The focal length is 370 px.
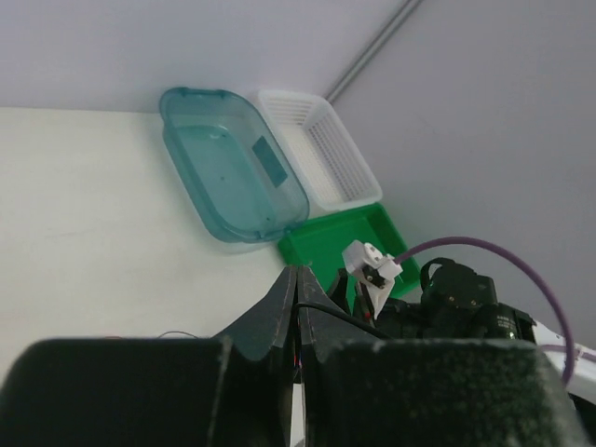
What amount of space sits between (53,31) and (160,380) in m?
0.693

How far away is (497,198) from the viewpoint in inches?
32.26

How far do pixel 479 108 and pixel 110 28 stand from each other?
743 mm

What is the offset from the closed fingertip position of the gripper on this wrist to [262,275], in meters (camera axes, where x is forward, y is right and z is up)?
(0.593, -0.076, -0.076)

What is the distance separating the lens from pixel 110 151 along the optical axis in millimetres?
682

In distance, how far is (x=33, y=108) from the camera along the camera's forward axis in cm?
63.5

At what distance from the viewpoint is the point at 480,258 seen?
0.872 meters

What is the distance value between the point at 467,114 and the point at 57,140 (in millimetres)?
838

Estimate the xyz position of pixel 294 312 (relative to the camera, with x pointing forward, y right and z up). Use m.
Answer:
(0.094, -0.001, -0.021)

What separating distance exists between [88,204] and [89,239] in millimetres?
67

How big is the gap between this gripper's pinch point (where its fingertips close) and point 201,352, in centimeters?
11.7

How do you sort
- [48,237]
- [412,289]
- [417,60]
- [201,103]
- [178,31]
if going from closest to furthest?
[48,237] → [178,31] → [201,103] → [417,60] → [412,289]

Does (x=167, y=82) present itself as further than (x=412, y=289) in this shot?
No

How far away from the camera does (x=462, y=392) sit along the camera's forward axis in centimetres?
3.1

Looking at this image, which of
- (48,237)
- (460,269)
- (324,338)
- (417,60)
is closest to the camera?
(324,338)

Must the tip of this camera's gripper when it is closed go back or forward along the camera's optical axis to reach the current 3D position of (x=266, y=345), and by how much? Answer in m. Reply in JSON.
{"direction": "back", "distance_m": 0.079}

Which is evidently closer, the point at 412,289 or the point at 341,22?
the point at 341,22

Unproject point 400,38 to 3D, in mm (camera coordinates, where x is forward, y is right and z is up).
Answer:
(899, 250, 473)

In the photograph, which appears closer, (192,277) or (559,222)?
(192,277)

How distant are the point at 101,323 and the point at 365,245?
16.03 inches

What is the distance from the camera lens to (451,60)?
0.830 metres

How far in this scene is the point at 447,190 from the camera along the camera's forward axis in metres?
0.892

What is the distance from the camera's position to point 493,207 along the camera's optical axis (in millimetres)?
829

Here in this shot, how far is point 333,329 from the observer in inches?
3.23

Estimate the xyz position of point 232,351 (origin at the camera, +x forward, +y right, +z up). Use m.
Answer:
(0.037, -0.007, -0.012)

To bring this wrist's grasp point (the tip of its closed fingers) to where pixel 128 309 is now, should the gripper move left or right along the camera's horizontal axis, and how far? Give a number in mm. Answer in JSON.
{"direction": "left", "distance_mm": 266}

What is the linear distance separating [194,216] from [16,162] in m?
0.294
